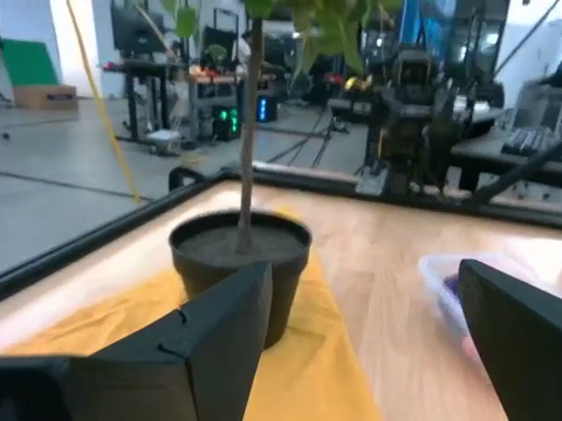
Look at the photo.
how far till the fingertips are even with the black pot at (203, 274)
(A) 300 mm (B) 1180 mm (C) 151 mm (D) 595 mm
-> C
Which direction and how far sideways to align the fingertips with the black pot at (203, 274)?
(A) 108 mm to the right (B) 108 mm to the left
-> B
